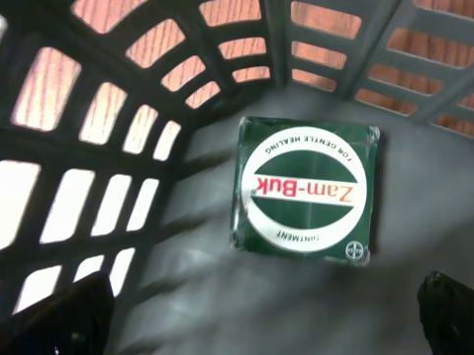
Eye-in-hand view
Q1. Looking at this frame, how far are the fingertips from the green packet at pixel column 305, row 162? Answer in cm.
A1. 7.2 centimetres.

